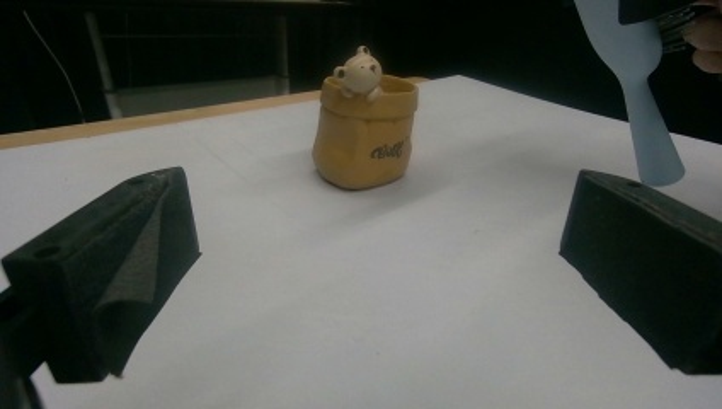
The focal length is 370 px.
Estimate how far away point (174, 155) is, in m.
0.423
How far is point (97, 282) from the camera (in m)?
0.063
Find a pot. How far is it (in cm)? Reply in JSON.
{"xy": [366, 135], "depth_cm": 37.9}
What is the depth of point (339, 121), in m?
0.376
